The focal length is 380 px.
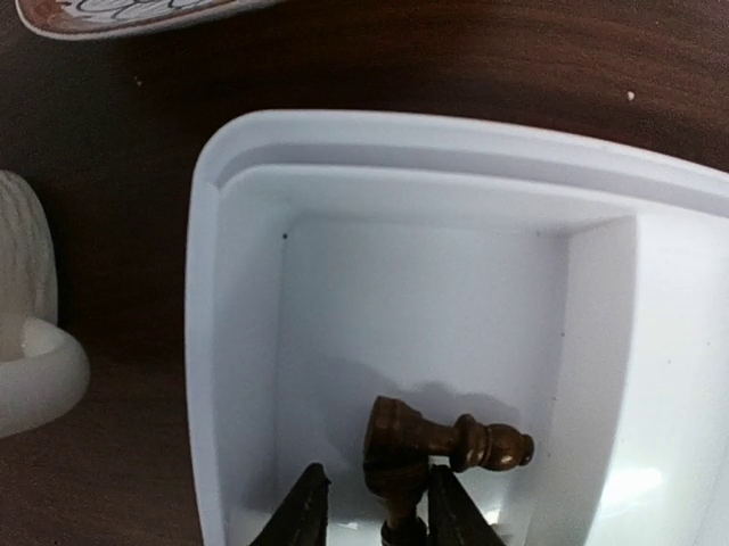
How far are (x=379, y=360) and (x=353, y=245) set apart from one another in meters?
0.030

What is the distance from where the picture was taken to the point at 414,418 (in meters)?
0.090

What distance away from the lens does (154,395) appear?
10.4cm

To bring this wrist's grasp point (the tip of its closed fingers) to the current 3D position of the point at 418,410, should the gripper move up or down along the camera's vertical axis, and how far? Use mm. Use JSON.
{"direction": "up", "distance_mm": 20}

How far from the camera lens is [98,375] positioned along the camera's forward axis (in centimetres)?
10.5

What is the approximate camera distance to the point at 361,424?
9.8 cm

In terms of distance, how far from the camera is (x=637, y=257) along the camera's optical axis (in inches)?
2.50

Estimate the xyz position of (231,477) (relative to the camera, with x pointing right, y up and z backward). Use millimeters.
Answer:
(-29, -39, -68)

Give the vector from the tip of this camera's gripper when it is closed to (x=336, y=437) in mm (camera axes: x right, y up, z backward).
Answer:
(-12, 12, -5)

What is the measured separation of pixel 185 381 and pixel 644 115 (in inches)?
6.64

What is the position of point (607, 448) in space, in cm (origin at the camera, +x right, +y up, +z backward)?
(4.9, -3.4, -6.5)

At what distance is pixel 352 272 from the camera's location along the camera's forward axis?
0.098m

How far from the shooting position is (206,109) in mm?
103

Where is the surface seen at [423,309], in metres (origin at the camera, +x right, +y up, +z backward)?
(0.012, -0.006, -0.097)

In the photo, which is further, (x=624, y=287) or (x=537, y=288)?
(x=537, y=288)

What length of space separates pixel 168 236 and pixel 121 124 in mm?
48

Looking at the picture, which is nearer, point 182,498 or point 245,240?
point 245,240

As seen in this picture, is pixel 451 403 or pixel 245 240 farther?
pixel 451 403

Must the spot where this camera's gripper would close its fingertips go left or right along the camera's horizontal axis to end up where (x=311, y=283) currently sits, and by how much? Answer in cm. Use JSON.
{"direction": "left", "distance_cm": 1.8}

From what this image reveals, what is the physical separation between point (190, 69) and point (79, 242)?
7.0cm

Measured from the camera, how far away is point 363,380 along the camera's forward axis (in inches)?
3.84

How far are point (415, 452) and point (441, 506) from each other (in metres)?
0.015

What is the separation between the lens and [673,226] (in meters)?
0.069

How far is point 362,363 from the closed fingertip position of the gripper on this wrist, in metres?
0.033
